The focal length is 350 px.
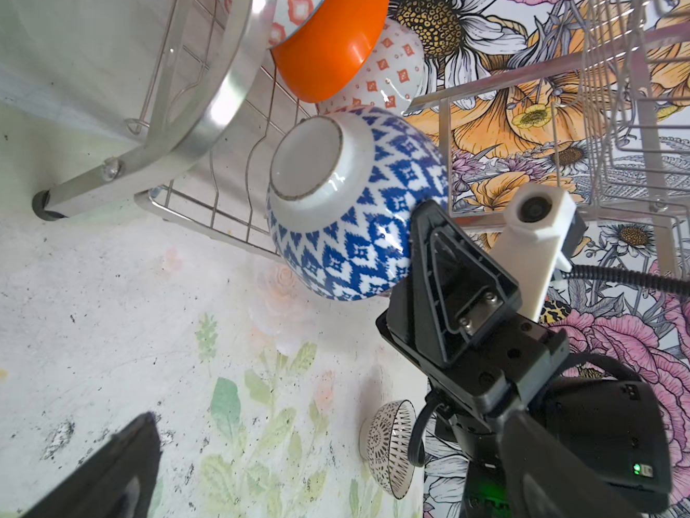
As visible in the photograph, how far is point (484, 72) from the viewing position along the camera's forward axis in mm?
523

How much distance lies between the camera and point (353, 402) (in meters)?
0.50

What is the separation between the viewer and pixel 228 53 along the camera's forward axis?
0.12 meters

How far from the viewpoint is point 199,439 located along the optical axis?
0.28m

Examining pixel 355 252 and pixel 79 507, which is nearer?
pixel 79 507

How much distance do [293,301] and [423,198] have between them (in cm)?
23.7

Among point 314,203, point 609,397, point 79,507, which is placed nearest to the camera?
point 79,507

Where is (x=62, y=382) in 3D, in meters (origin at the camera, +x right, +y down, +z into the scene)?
(-0.159, 0.064, 0.196)

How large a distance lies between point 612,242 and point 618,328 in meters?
0.18

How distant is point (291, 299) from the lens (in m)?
0.38

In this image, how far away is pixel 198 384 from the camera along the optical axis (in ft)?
0.90

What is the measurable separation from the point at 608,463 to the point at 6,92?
382 mm

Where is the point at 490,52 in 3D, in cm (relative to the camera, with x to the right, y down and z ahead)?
(20.9, -27.9, 49.2)

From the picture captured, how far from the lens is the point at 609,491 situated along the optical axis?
0.234 feet

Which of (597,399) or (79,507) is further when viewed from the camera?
(597,399)

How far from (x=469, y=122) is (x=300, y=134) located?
21.02 inches

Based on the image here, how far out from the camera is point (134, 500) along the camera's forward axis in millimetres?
85

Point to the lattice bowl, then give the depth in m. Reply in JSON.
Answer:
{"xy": [387, 448], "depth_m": 0.459}
